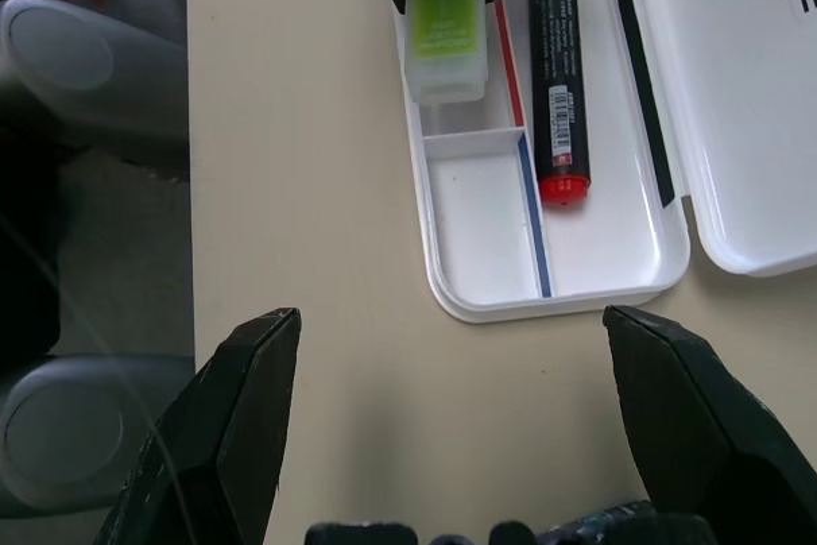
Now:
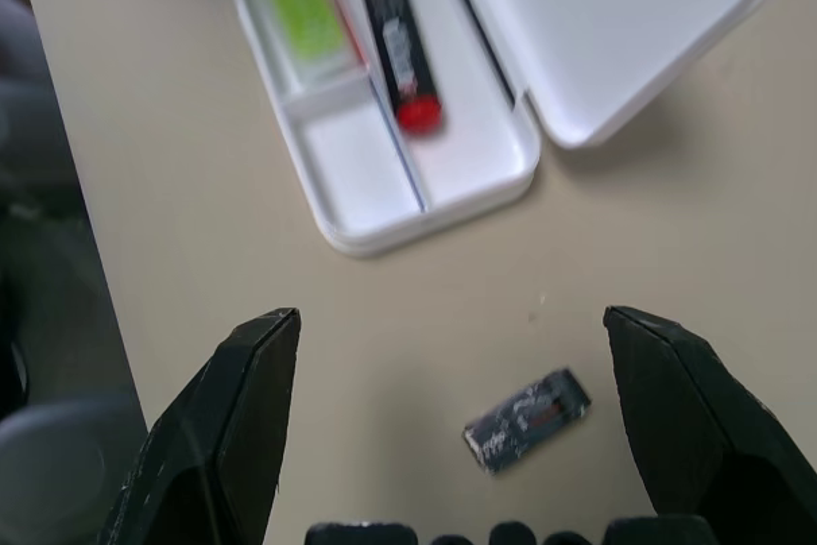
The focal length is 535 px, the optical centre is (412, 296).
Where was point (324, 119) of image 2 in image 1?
[460, 162]
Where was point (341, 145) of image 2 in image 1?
[472, 197]
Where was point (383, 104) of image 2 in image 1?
[530, 166]
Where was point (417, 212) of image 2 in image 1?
[537, 292]
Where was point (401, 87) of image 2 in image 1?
[555, 155]
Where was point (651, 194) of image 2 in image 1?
[791, 339]
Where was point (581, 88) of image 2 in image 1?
[758, 213]
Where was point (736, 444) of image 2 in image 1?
on the gripper
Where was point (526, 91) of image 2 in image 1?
[687, 195]
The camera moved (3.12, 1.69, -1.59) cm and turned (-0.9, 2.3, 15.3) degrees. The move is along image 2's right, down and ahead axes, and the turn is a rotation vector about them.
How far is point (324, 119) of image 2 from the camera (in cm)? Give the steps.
Match in image 1: (460, 162)
Lens distortion: small
Corrected for the turn = (460, 162) rotated by (0.9, -2.3, -15.3) degrees = (401, 148)
Disparity in x = 401 - 324 = 77 px
Pixels from centre = 401 - 412 = -11 px
Depth = (focal length × move right - pixels from centre × move ahead) / disparity = (535 × 3.12 - (-11) × (-1.59)) / 77 = (1669.2 - 17.49) / 77 = 1651.71 / 77 = 21.5 cm
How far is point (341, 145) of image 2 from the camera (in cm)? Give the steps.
Match in image 1: (472, 197)
Lens distortion: small
Corrected for the turn = (472, 197) rotated by (0.9, -2.3, -15.3) degrees = (421, 179)
Disparity in x = 421 - 341 = 80 px
Pixels from centre = 421 - 412 = 9 px
Depth = (focal length × move right - pixels from centre × move ahead) / disparity = (535 × 3.12 - 9 × (-1.59)) / 80 = (1669.2 - (-14.31)) / 80 = 1683.51 / 80 = 21.0 cm
